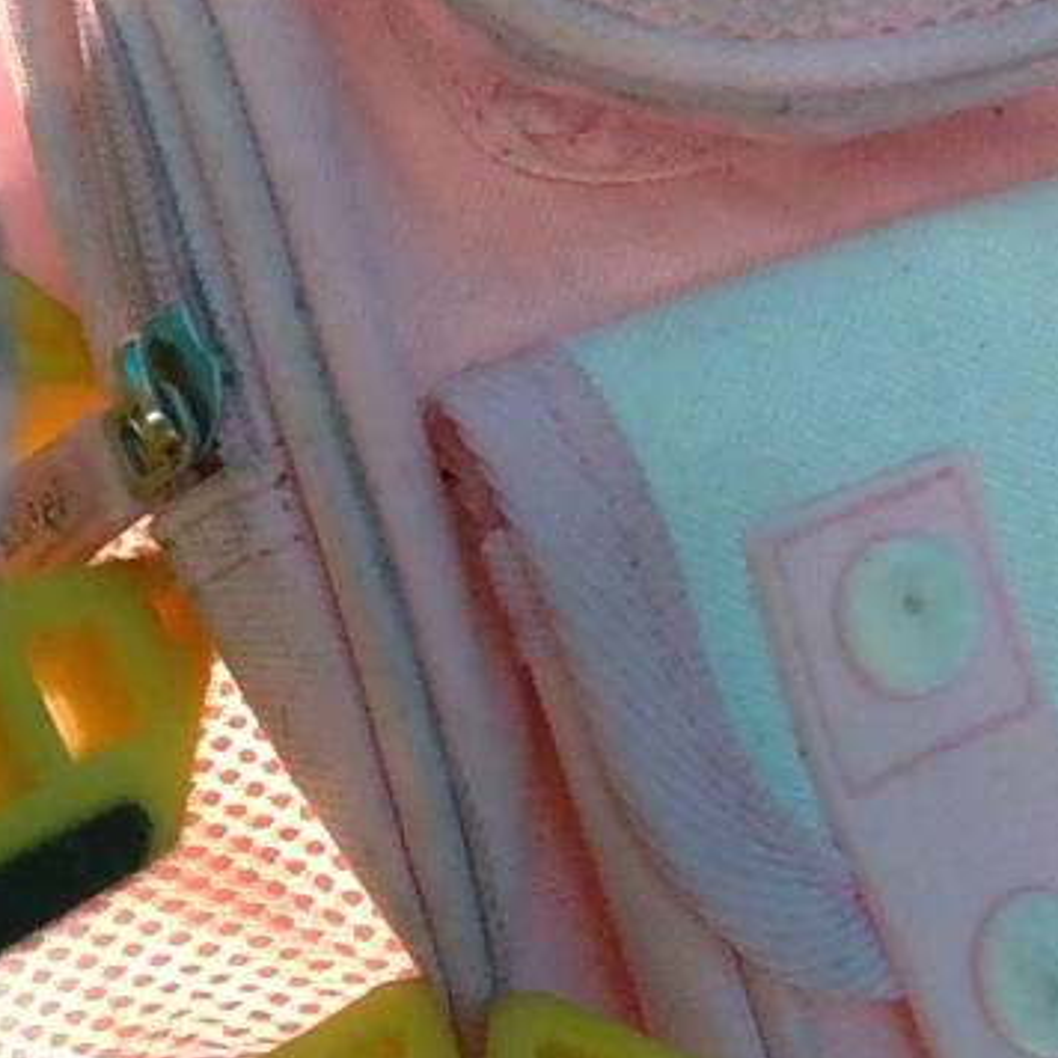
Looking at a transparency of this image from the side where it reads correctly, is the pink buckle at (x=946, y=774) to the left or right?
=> Right
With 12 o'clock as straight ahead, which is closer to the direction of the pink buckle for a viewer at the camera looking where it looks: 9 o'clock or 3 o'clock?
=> 3 o'clock
